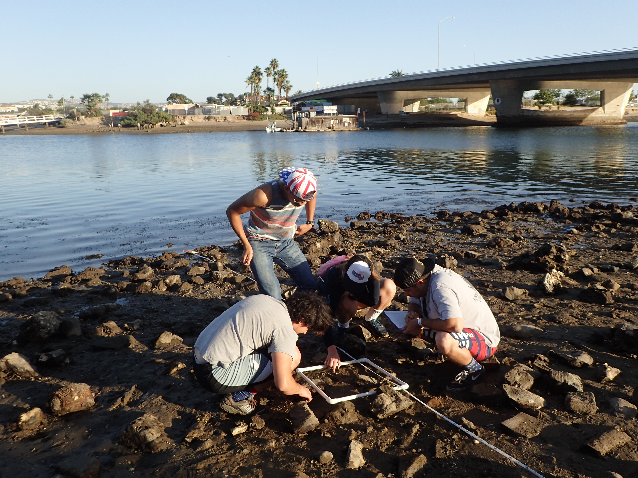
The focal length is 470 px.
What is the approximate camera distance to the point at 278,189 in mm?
4862

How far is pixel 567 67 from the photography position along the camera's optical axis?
53230 millimetres

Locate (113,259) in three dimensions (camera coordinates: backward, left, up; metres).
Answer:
(-9.41, 4.06, -0.41)

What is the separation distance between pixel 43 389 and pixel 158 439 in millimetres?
1542

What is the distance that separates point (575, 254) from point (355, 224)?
4.95 m

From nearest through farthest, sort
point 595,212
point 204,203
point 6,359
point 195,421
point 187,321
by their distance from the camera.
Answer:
point 195,421
point 6,359
point 187,321
point 595,212
point 204,203

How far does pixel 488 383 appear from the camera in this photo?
4.21 metres

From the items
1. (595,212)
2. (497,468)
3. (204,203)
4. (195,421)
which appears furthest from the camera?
(204,203)

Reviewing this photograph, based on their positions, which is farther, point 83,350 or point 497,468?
point 83,350

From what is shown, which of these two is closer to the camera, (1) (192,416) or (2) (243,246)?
(1) (192,416)

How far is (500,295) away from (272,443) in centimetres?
404

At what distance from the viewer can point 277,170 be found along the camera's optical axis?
26443mm

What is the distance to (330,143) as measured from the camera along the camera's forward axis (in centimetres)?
5393

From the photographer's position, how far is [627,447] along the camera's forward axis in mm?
3305

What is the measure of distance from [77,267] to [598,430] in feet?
28.7

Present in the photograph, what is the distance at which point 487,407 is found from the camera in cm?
390

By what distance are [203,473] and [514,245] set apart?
741 cm

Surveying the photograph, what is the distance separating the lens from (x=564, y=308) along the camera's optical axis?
5785 millimetres

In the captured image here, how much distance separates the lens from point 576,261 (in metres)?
7.72

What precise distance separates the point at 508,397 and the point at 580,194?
1548 cm

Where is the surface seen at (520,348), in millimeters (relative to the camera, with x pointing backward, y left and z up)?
(-4829, -2098, -1143)

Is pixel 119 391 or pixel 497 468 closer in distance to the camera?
pixel 497 468

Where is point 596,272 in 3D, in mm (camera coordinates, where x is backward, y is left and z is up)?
(-6983, -4187, -500)
